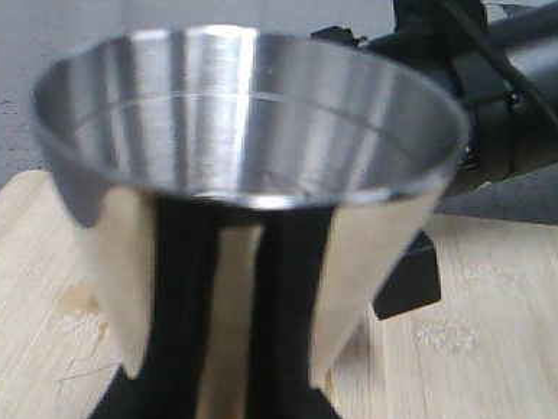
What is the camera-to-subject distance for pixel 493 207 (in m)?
0.368

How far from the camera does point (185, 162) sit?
102 millimetres

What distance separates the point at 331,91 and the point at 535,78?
0.551ft

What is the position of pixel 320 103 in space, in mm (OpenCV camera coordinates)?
(5, -14, 97)

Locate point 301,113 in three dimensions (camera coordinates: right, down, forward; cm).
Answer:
(0.3, -1.3, 9.9)

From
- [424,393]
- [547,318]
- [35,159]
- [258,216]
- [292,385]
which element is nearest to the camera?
[258,216]

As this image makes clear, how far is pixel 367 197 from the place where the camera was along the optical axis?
64 millimetres

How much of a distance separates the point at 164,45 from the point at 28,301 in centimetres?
17.5

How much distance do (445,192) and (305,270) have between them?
0.200 meters

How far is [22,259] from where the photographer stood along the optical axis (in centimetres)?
26.6

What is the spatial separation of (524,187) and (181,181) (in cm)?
32.1

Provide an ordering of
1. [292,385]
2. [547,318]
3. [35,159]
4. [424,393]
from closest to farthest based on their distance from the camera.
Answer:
[292,385], [424,393], [547,318], [35,159]

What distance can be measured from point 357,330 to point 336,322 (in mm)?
172

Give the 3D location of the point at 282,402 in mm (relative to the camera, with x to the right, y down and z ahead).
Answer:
(0, 23, 86)

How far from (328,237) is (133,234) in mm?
18

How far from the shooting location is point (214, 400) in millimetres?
82

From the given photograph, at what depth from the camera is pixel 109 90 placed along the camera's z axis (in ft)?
0.302

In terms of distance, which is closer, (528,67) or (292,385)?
(292,385)

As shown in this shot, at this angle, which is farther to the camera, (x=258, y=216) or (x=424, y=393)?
(x=424, y=393)

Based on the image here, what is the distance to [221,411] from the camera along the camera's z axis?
83 millimetres

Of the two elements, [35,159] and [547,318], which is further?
[35,159]

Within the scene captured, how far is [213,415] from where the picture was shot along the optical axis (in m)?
0.084

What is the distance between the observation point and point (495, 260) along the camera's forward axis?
0.957 ft
